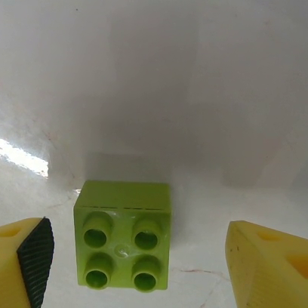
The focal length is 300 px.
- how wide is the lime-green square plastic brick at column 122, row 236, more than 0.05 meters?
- no
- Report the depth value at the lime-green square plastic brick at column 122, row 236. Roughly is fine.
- roughly 0.10 meters
